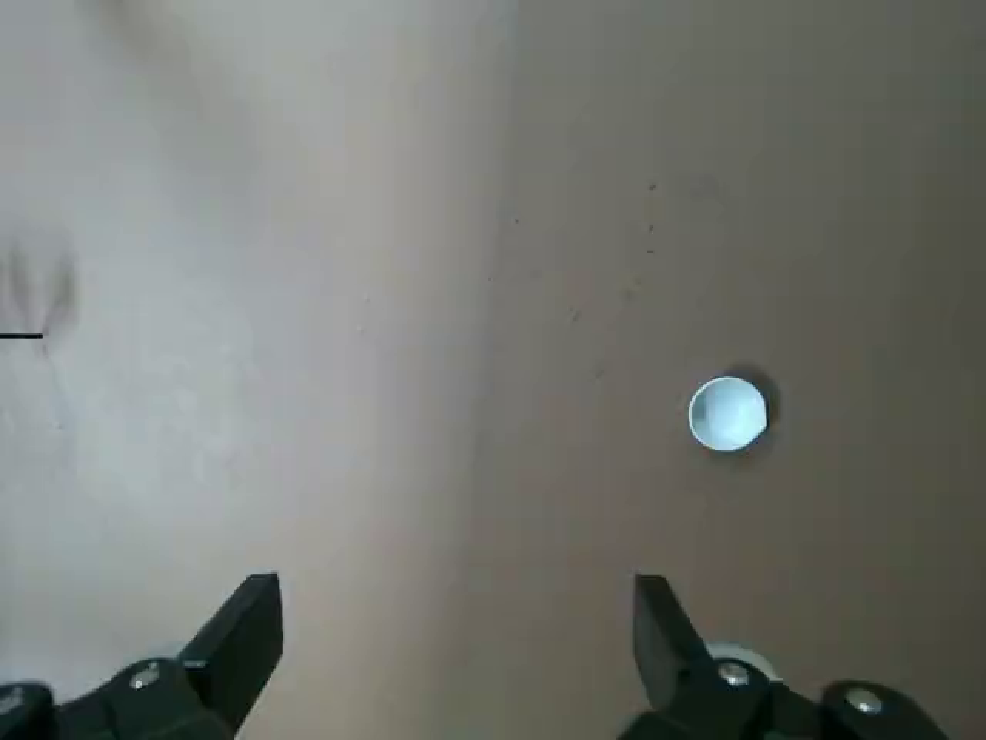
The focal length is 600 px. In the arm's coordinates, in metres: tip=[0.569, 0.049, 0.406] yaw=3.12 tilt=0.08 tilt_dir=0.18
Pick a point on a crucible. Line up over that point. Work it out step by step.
Crucible: at (726, 415)
Spot straight below the gripper: (522, 374)
Gap right in the picture ≈ 0.183 m
Gap up in the picture ≈ -0.035 m
Picture right, in the arm's axes = (cos(yaw), sin(yaw)) = (cos(3.12), sin(3.12)) = (-1.000, 0.022)
Picture up, in the arm's axes = (-sin(yaw), cos(yaw)) = (-0.022, -1.000)
Move = gap right × picture right + gap up × picture up = 0.183 × (-1.000, 0.022) + (-0.035) × (-0.022, -1.000) = (-0.182, 0.039) m
New position = tip + move = (0.569, 0.049) + (-0.182, 0.039) = (0.387, 0.088) m
Distance to move = √((-0.182)² + 0.039²) = 0.186 m
Lined up before moving (within 0.02 m)? 0.186 ≥ 0.02, so no
